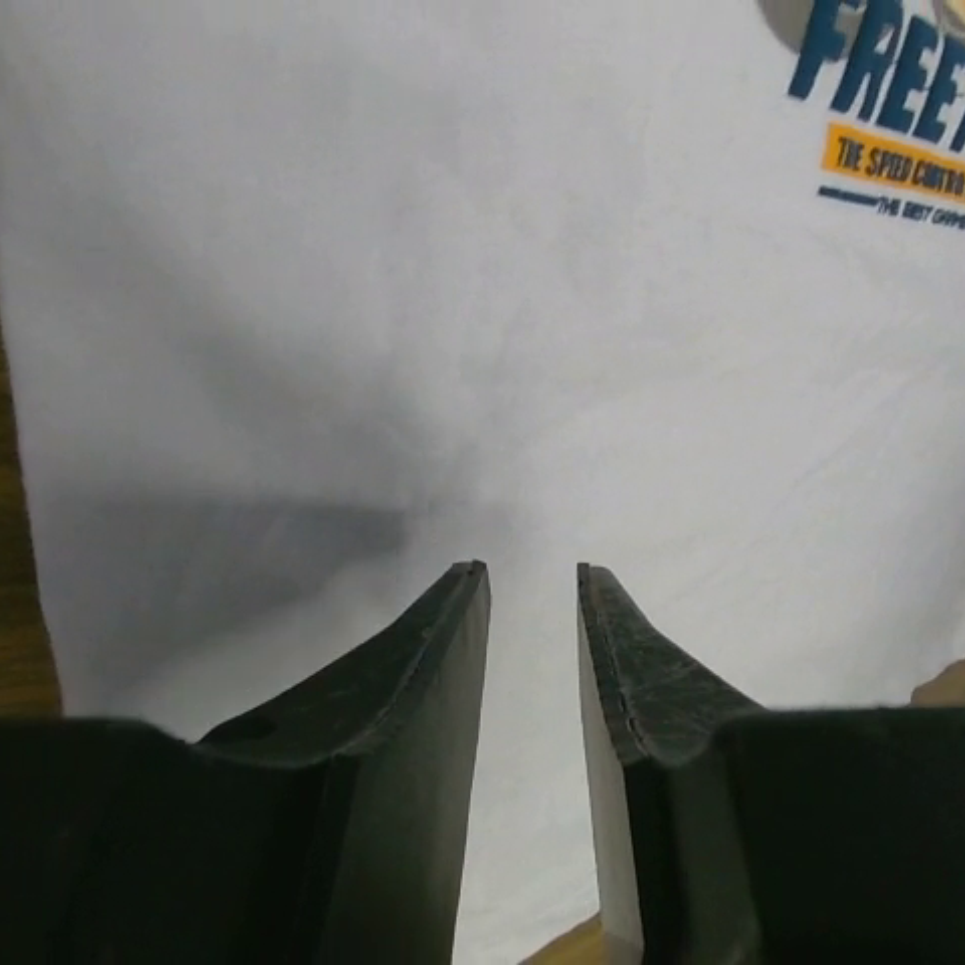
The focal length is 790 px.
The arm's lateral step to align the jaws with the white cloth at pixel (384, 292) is 25 mm to the left.
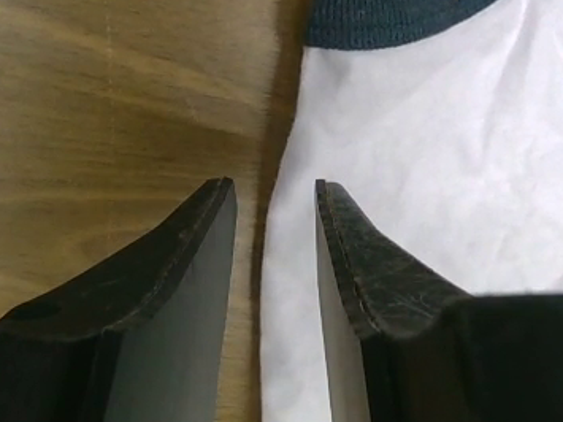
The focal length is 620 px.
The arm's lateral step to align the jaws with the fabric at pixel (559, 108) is 88 mm to the right.
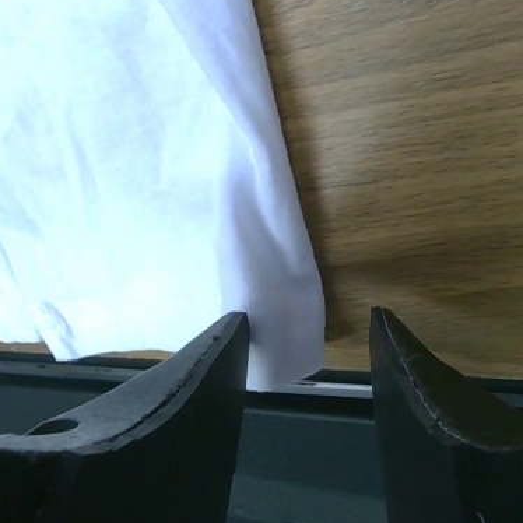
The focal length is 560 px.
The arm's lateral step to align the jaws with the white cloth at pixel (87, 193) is 73 mm to the left.
